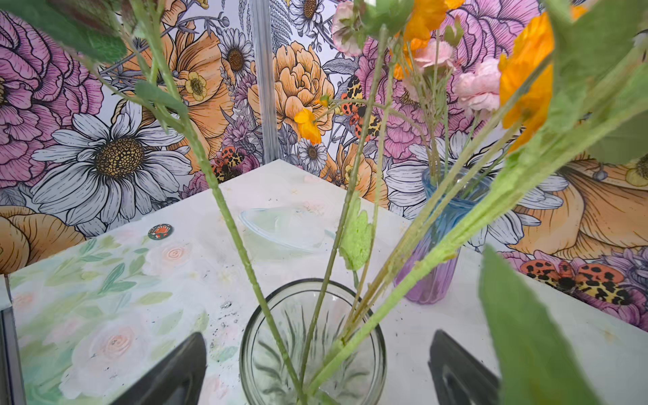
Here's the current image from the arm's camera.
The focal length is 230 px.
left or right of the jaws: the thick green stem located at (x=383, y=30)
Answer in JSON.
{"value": "right"}
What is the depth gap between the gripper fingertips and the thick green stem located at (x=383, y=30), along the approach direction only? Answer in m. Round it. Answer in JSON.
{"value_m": 0.15}
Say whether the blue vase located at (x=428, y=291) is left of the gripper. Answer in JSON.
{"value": false}
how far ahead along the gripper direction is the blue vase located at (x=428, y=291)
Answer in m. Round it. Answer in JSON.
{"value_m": 0.24}
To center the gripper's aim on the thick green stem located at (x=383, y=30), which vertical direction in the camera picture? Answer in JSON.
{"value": "up"}
